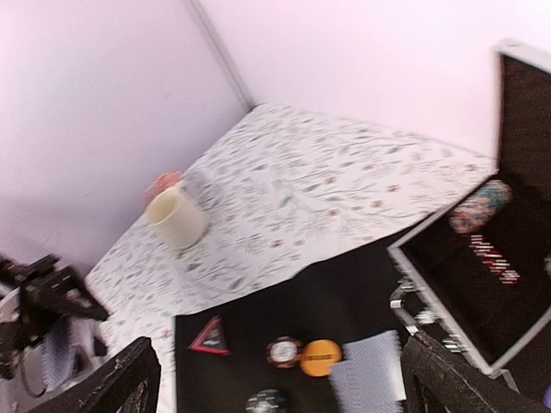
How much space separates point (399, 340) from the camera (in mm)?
305

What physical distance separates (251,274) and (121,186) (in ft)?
1.565

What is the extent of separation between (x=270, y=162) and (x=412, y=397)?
574mm

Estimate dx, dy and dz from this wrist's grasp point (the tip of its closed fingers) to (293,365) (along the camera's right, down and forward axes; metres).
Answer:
(0.019, 0.154, 0.246)

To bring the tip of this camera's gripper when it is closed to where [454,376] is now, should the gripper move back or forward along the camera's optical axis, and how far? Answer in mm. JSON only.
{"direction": "back", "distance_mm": 32}

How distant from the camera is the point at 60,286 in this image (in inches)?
9.34

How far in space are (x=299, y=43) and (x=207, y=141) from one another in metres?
0.412

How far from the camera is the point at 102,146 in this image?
0.639 metres

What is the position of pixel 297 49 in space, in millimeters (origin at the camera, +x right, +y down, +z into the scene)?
(43, -328, 561)

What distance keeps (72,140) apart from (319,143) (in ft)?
1.921

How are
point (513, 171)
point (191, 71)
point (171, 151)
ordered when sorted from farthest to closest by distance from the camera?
point (171, 151) → point (191, 71) → point (513, 171)

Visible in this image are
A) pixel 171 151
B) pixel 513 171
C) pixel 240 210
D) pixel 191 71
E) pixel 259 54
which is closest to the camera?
pixel 513 171

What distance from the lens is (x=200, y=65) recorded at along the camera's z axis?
72.7 cm

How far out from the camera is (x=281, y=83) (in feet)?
2.290

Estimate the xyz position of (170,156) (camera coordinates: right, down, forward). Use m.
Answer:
(-0.299, -0.135, 0.776)

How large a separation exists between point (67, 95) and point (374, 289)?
0.737 meters

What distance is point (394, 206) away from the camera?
1.428ft

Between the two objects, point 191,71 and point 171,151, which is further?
point 171,151

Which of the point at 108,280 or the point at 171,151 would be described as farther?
the point at 171,151

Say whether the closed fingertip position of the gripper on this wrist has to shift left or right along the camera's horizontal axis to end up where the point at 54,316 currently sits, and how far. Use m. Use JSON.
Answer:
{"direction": "left", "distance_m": 0.240}

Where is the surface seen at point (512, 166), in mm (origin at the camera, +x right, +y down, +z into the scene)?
(323, -52, 311)

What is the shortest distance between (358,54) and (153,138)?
21.68 inches

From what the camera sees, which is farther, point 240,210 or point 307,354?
point 240,210

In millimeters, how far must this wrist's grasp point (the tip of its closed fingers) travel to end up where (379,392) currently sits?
258

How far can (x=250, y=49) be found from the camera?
66.5 centimetres

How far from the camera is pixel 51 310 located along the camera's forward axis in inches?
9.16

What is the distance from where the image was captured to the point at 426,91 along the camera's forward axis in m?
0.422
